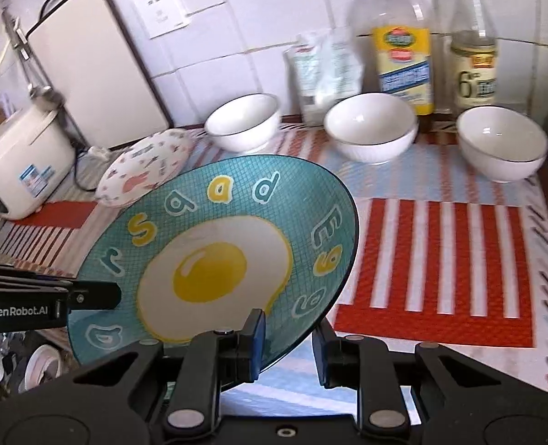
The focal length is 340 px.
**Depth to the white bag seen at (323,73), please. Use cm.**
Roughly 47.0 centimeters.

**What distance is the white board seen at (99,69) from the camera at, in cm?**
Roughly 57.4 centimeters.

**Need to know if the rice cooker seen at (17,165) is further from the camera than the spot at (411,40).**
Yes.

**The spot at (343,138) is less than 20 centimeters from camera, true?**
No.

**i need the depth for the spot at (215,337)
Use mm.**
Roughly 93 millimeters.

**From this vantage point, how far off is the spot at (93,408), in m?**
Roughly 0.053 meters.

